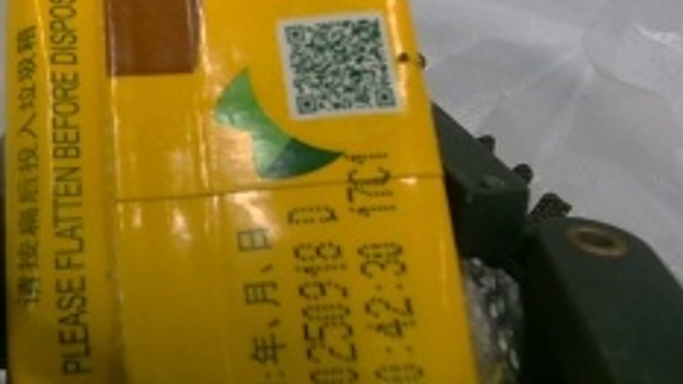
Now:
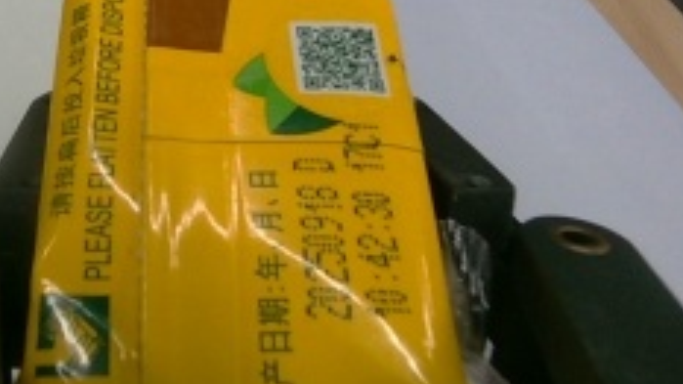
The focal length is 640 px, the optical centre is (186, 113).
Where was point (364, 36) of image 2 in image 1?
moved
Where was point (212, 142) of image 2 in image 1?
moved
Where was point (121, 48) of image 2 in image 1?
moved
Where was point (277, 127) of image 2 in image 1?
moved
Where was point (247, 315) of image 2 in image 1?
moved
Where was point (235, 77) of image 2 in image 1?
moved
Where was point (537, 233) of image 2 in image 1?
on the gripper
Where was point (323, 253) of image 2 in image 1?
moved
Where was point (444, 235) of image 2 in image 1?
on the gripper
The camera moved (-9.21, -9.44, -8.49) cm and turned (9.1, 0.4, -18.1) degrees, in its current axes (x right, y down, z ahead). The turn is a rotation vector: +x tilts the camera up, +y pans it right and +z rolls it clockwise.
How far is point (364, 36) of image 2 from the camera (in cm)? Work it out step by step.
In image 1: it moved, so can't triangulate
Estimated depth ≈ 8.3 cm
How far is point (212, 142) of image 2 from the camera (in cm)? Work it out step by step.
In image 1: it moved, so can't triangulate
Estimated depth ≈ 7.6 cm
